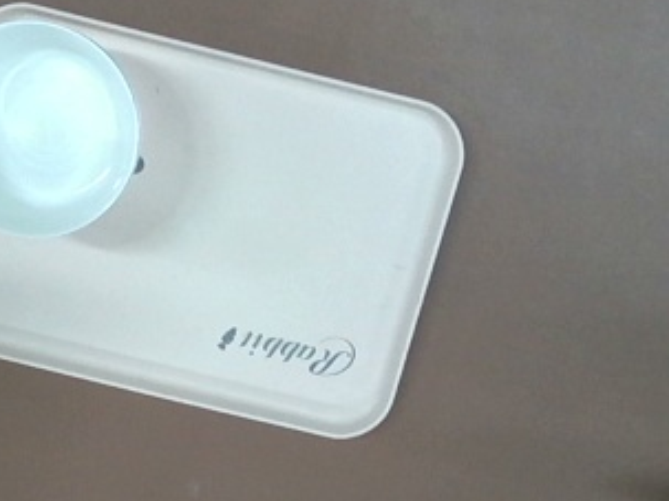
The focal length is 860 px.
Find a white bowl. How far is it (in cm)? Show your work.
Location: (32, 115)
Opposite edges: (32, 20), (32, 235)
Size in pixels = 235 − 20 = 215 px
Real size ≈ 12.0 cm
Distance = focal length × real size / size in pixels = 860 × 12.0 / 215 = 48.0 cm
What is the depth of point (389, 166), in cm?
52.6
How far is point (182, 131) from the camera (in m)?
0.526
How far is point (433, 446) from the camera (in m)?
0.561
